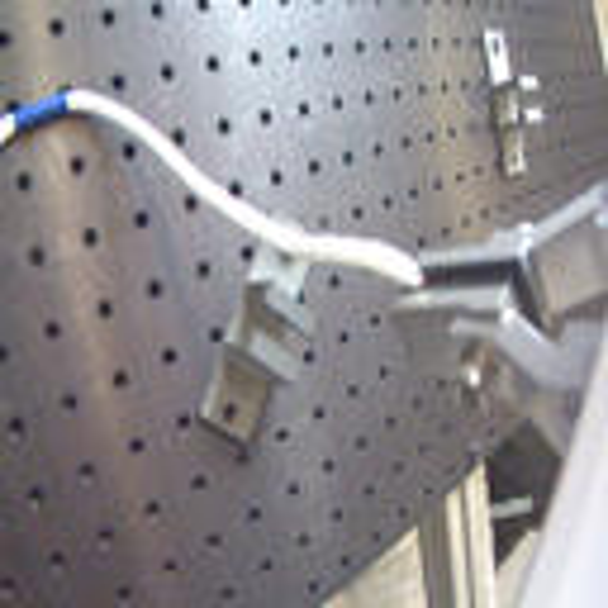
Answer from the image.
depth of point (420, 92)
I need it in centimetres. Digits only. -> 32.8
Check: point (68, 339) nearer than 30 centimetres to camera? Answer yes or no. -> Yes
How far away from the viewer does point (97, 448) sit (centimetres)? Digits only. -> 20.7
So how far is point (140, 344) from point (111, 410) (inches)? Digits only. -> 1.0
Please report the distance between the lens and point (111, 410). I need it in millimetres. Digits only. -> 211
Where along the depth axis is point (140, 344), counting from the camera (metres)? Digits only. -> 0.219
